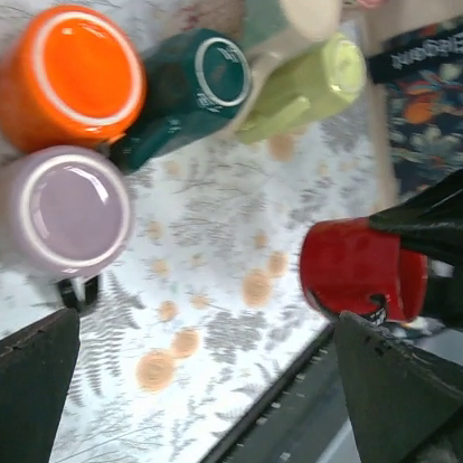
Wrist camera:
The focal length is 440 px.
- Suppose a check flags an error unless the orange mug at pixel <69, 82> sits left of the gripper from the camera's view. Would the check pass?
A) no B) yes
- B
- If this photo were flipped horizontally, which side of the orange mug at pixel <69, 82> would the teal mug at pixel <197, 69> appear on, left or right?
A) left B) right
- A
